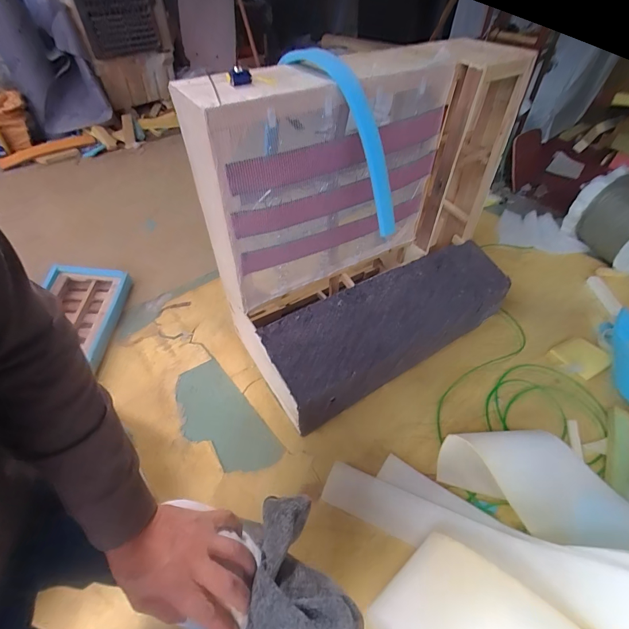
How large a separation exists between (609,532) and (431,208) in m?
1.13

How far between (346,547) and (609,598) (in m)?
0.65

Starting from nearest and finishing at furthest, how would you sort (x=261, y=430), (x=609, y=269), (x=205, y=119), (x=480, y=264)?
1. (x=205, y=119)
2. (x=261, y=430)
3. (x=480, y=264)
4. (x=609, y=269)

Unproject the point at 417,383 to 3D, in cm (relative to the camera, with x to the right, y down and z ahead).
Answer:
(41.5, 27.8, 143.1)

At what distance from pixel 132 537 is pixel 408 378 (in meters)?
1.21

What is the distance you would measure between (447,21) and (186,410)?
1.86 meters

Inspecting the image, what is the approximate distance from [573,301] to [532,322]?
0.707ft

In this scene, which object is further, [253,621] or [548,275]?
[548,275]

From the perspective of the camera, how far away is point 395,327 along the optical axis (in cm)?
138.5

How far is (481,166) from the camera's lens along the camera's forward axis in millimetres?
1273

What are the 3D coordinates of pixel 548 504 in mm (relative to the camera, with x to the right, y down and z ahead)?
(698, 566, 1058)

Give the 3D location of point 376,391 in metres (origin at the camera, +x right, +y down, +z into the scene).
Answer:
(0.255, 0.317, 1.458)

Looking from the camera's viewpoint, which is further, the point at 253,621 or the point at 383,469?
the point at 383,469

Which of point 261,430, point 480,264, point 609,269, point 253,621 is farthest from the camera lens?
point 609,269

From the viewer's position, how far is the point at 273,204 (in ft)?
3.57

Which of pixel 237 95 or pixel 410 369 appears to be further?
pixel 410 369

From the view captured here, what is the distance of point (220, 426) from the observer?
1393 mm

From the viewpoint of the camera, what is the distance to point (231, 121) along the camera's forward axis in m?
0.89

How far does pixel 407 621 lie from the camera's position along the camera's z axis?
0.87 m

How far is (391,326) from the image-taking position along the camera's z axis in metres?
1.39

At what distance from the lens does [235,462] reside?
1293mm

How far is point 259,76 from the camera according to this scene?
106.6 centimetres

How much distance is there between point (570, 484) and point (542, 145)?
7.030 ft
